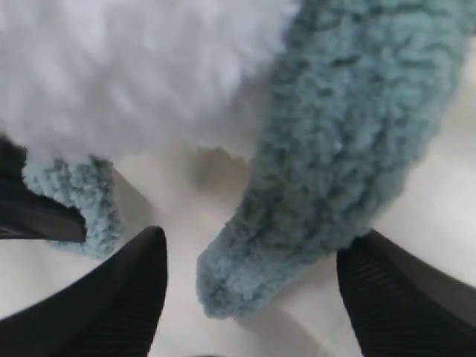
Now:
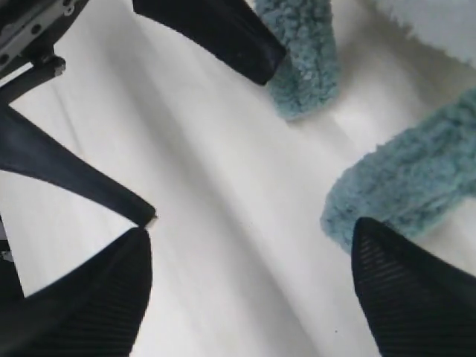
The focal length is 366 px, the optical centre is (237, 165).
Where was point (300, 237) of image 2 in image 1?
[167, 341]
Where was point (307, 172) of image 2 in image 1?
hidden
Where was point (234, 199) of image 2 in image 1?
hidden
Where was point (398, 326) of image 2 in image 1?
on the gripper
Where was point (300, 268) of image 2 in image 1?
out of view
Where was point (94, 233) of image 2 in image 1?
out of view
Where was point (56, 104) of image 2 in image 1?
out of view
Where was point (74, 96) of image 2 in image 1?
out of view
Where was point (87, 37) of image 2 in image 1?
out of view
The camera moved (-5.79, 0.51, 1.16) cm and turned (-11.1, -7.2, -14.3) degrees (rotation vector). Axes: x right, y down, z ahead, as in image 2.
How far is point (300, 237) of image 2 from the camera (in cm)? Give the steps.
In image 1: (167, 341)
Lens distortion: small
Corrected for the turn = (167, 341) rotated by (11.1, 7.2, 14.3) degrees = (187, 243)
Shift in x = 187 - 300 = -113 px
Pixels from centre = 187 - 237 = -50 px
Depth = (focal length * move right - pixels from centre * move ahead) / shift = (366 * (-5.79) - (-50) * 1.16) / (-113) = (-2119.14 - (-58)) / (-113) = -2061.14 / (-113) = 18.2 cm
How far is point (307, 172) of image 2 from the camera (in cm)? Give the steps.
In image 1: hidden, so can't triangulate
Depth ~ 18.6 cm
